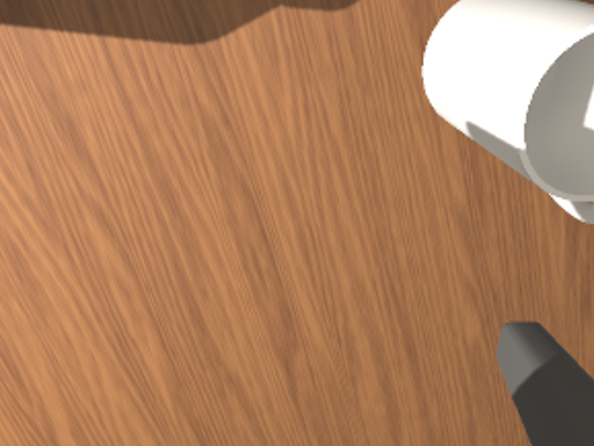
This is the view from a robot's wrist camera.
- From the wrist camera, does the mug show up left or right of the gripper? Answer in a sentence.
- Pretty sure it's right.
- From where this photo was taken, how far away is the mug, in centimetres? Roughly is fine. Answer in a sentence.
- It's about 36 cm away.
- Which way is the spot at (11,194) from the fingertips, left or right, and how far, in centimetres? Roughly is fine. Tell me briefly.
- For the spot at (11,194): 11 cm to the left.
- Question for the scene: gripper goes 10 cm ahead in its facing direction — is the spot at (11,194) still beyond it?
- Yes.
